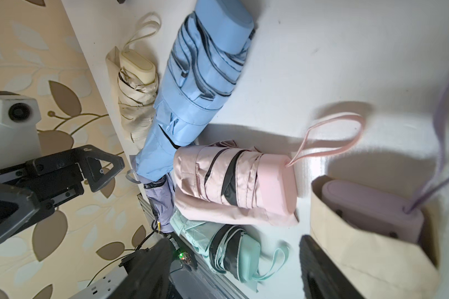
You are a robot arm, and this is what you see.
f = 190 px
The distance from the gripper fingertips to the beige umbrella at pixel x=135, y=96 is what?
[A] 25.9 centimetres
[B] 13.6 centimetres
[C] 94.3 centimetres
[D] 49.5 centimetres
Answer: A
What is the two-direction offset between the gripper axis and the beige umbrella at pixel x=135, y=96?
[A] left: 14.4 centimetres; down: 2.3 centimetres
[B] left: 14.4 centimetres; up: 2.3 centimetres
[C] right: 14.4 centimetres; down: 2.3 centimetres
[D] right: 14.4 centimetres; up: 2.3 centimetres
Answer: B
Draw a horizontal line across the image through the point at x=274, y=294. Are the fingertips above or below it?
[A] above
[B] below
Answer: A
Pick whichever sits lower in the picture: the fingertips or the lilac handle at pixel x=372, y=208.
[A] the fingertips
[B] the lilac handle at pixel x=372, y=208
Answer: A
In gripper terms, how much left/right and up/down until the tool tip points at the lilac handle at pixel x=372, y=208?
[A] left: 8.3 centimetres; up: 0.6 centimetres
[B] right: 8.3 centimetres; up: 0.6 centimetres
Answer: B
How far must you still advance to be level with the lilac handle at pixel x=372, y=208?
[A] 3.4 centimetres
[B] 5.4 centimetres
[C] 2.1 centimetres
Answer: C
